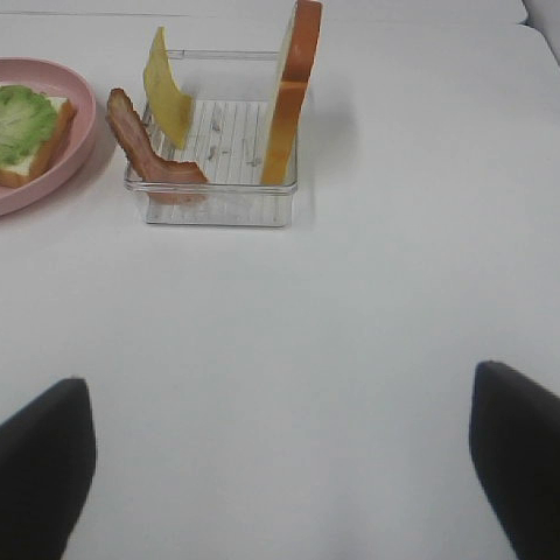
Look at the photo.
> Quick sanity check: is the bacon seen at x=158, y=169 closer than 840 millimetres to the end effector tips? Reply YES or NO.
YES
